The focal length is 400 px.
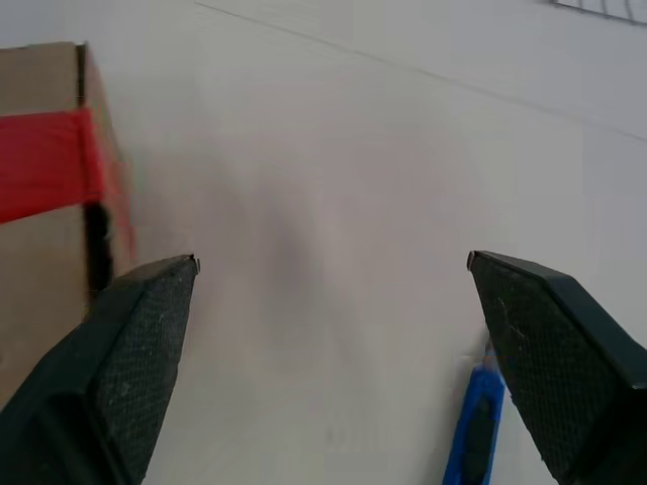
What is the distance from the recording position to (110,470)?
0.198 ft

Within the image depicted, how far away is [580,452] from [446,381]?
100mm

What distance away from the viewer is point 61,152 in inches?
4.99

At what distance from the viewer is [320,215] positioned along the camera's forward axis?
8.09 inches

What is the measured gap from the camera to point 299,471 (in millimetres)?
140

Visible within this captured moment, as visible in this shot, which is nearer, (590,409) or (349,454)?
(590,409)

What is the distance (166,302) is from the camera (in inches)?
3.20

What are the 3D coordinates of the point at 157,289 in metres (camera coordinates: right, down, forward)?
(-0.031, 0.009, 0.077)

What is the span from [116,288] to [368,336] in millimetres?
117

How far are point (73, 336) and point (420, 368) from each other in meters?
0.134

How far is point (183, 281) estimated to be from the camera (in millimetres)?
93

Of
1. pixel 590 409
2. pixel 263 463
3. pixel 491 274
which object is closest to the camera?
pixel 590 409

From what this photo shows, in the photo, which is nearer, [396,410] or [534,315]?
[534,315]

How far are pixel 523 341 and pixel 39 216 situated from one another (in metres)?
0.128

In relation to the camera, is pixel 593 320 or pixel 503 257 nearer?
pixel 593 320

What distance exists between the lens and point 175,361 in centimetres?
8.7

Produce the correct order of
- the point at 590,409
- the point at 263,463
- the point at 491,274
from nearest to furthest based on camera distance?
1. the point at 590,409
2. the point at 491,274
3. the point at 263,463

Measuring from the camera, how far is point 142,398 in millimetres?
69

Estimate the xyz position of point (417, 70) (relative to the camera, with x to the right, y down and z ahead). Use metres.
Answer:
(0.074, -0.126, 0.291)

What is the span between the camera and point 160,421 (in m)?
0.077

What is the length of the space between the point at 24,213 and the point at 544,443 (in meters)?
0.139

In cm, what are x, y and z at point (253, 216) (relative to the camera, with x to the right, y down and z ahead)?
(-3.2, -1.3, 20.2)

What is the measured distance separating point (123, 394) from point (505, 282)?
0.249 feet
